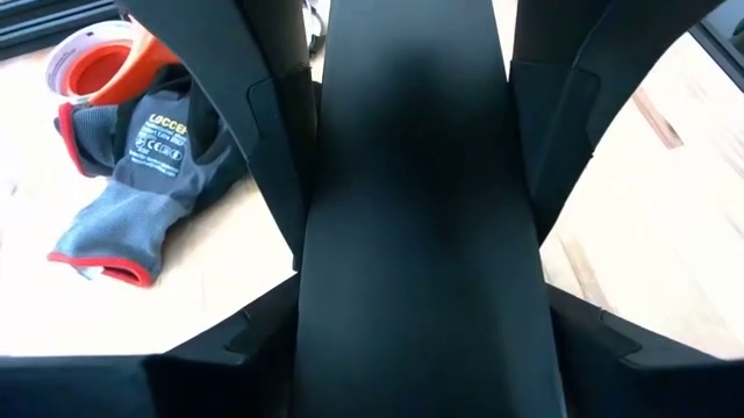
the grey glove at pixel [122, 174] side-to-side offset: 206 millimetres to the left
